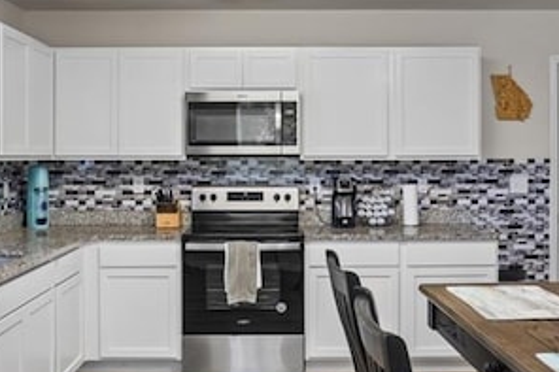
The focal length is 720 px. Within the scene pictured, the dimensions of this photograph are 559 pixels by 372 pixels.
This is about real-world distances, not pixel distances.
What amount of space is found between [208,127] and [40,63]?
113cm

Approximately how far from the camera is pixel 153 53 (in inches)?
185

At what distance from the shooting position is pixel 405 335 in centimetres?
456

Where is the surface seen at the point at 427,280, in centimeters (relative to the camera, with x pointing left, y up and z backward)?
(-92, -58, -452)

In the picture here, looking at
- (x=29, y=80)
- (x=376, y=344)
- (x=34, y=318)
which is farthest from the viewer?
(x=29, y=80)

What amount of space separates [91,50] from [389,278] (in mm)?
2434

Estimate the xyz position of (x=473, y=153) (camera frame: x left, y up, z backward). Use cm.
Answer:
(-128, 22, -480)

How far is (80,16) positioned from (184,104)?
113 centimetres

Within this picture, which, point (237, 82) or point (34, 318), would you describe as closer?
point (34, 318)

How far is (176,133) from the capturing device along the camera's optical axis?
4.74 m

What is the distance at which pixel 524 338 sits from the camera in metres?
2.00

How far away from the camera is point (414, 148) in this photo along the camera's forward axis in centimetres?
478

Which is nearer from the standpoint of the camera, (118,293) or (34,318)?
(34,318)

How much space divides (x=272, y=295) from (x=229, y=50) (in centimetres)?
162

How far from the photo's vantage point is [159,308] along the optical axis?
4.43m

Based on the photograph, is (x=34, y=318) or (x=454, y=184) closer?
(x=34, y=318)

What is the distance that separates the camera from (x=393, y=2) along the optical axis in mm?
4862

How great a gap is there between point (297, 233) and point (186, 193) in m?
0.90

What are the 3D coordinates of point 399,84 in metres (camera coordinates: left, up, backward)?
(-0.79, 0.67, -4.75)

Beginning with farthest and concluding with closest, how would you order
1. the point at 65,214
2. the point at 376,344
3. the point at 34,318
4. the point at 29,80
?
the point at 65,214 > the point at 29,80 > the point at 34,318 > the point at 376,344

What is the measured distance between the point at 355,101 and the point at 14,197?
2.38 meters

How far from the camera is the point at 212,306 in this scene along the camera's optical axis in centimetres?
439

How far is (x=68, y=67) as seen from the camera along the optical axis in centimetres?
472
